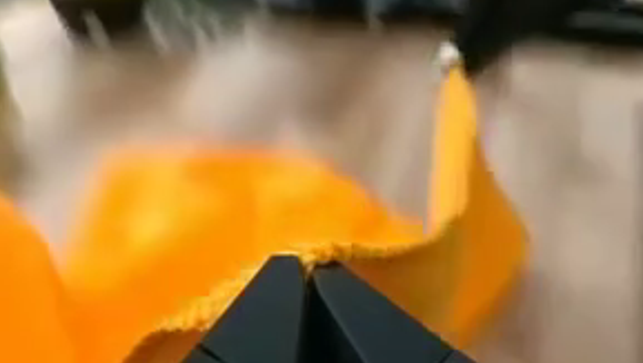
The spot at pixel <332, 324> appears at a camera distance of 3.3 in.
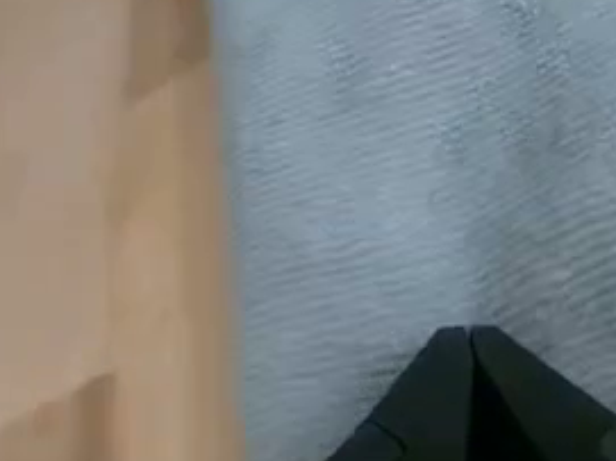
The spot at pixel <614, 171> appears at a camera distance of 3.9 in.
